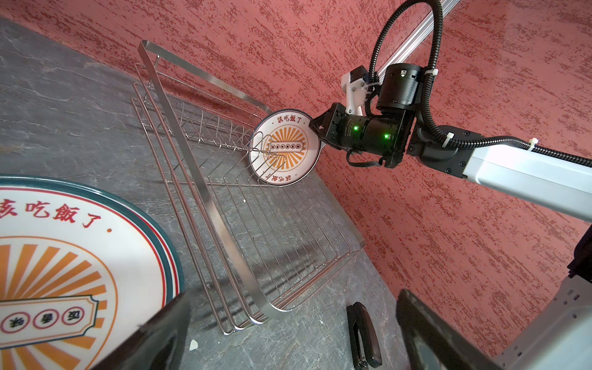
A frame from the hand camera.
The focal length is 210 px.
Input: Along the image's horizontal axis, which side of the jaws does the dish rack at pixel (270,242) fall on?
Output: left
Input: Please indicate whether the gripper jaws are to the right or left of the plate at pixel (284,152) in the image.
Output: right
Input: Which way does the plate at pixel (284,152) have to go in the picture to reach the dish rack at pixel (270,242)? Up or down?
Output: down
